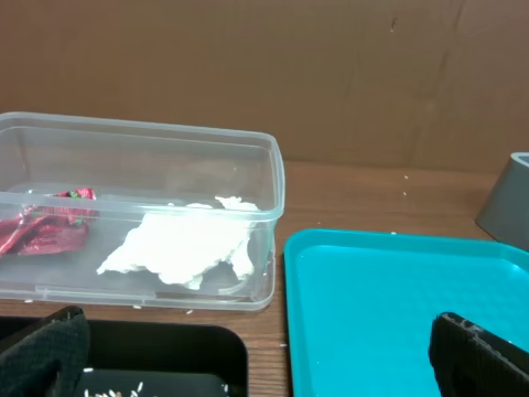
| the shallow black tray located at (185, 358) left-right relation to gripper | left |
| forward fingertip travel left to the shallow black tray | 112 mm |
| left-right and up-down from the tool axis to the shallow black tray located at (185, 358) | left 55 mm; down 147 mm |
